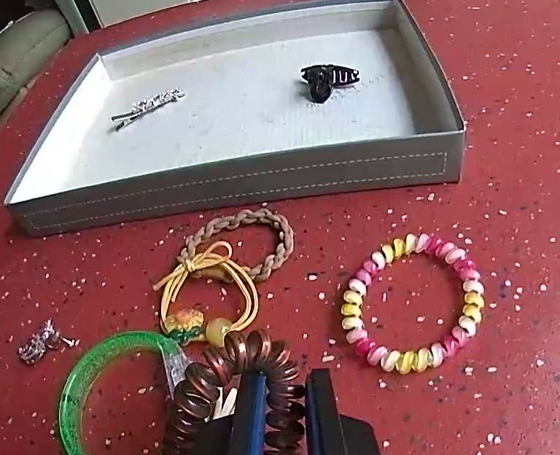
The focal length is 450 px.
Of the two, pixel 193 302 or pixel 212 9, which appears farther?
pixel 212 9

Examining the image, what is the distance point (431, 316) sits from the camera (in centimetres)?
19.3

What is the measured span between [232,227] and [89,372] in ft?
0.360

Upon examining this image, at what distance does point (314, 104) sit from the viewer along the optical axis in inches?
12.08

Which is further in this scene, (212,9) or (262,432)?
(212,9)

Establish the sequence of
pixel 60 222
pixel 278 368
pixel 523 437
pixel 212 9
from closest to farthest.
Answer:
pixel 278 368 → pixel 523 437 → pixel 60 222 → pixel 212 9

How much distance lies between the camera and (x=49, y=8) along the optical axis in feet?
3.520

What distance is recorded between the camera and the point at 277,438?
0.339ft

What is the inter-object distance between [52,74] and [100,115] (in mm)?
208

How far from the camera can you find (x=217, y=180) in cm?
24.5

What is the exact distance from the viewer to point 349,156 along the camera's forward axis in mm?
230

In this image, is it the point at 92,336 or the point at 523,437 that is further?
the point at 92,336

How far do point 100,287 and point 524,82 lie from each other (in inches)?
12.94

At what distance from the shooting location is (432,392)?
0.556 ft

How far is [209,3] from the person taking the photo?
1.680 feet

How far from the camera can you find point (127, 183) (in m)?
0.247

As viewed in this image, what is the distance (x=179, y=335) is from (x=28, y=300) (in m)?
0.128

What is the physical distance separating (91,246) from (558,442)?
278mm

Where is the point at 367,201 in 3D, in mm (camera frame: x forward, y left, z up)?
(244, -48, 15)

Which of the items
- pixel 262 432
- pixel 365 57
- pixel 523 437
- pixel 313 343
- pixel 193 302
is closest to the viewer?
pixel 262 432

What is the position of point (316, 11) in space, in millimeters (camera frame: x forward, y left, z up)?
(367, -32, 194)

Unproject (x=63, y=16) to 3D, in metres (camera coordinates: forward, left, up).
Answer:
(1.044, 0.594, 0.600)

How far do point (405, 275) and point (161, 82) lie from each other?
11.34 inches
